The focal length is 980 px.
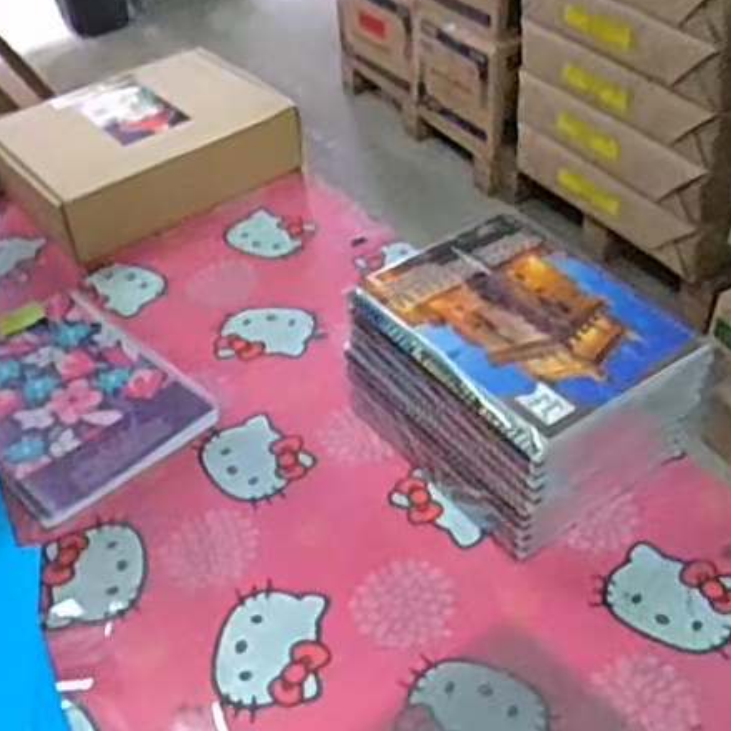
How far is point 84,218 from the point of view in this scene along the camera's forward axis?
89.6 centimetres

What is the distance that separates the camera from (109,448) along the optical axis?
0.744 meters

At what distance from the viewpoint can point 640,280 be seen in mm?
2137

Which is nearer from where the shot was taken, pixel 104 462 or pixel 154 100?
pixel 104 462

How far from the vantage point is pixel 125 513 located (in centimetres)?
70.8

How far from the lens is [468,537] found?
0.674 m

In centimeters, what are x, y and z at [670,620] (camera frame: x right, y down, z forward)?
(19.0, 15.8, 62.2)

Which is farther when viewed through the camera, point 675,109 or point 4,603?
point 675,109

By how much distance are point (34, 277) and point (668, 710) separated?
67.1 cm

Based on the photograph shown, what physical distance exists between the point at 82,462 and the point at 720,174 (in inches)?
56.23

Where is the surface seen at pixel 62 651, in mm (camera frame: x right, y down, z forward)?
(-192, 180, 624)

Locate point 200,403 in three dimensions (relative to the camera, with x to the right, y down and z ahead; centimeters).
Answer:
(-13.0, 3.0, 77.4)

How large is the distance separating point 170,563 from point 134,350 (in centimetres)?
21.9

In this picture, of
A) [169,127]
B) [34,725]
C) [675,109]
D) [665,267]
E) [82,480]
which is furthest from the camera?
[665,267]

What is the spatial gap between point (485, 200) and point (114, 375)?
1.809 meters

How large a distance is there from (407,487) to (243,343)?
0.213 metres

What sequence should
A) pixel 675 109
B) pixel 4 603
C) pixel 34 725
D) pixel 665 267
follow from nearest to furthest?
pixel 34 725
pixel 4 603
pixel 675 109
pixel 665 267

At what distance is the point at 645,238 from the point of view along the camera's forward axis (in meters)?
2.043

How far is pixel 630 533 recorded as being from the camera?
2.215 ft

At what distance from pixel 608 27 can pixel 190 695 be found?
5.424ft

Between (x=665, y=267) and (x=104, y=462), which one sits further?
(x=665, y=267)

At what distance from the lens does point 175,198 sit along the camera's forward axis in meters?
0.956

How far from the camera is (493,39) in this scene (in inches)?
88.37
